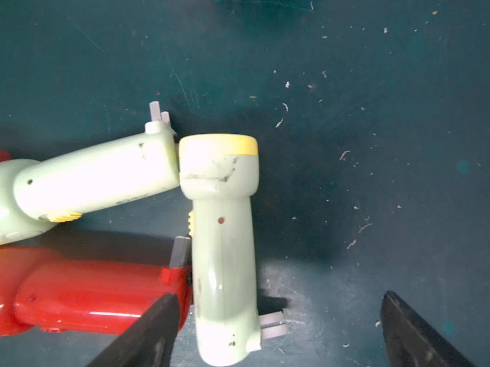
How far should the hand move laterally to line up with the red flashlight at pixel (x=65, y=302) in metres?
0.121 m to the left
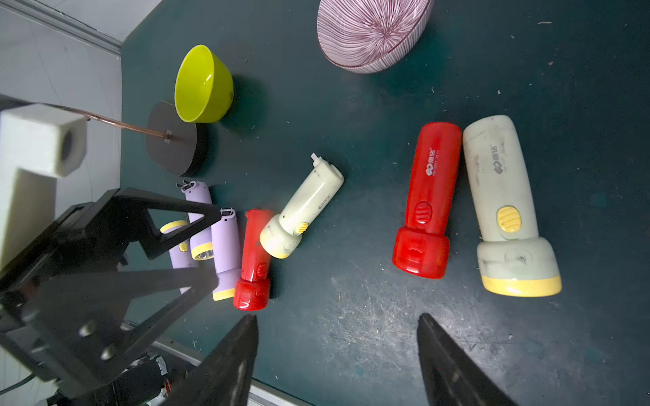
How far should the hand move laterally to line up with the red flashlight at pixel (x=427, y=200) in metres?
0.076 m to the right
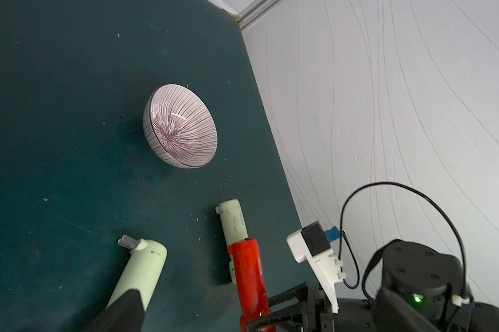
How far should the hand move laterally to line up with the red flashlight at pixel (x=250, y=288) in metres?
0.010 m to the left
